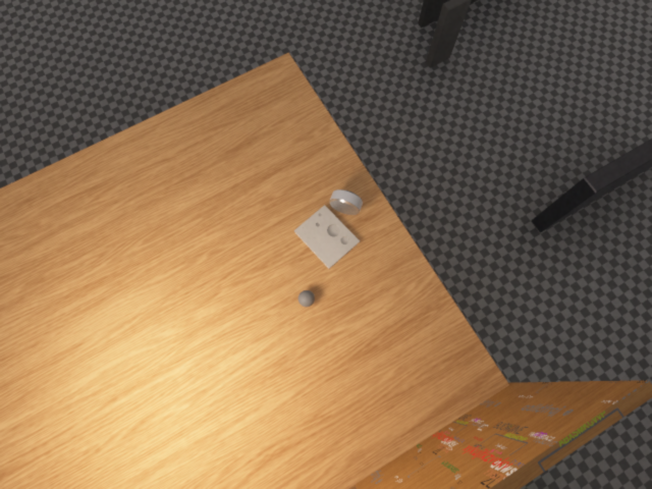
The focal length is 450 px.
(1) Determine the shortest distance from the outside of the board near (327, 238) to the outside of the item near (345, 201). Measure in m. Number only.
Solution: 0.011
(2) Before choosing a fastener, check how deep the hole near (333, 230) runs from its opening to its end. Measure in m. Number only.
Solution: 0.009
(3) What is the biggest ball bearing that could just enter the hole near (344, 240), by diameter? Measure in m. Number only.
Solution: 0.022
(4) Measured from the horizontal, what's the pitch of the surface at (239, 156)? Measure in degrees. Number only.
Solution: 0
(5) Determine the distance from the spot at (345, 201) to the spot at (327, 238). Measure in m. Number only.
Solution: 0.116
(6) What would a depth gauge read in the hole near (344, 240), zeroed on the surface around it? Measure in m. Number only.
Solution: 0.008
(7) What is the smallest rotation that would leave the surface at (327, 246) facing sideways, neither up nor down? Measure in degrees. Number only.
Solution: 90
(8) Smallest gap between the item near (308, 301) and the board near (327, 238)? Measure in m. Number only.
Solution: 0.079
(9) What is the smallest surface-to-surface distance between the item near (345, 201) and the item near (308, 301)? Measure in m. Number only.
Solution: 0.235
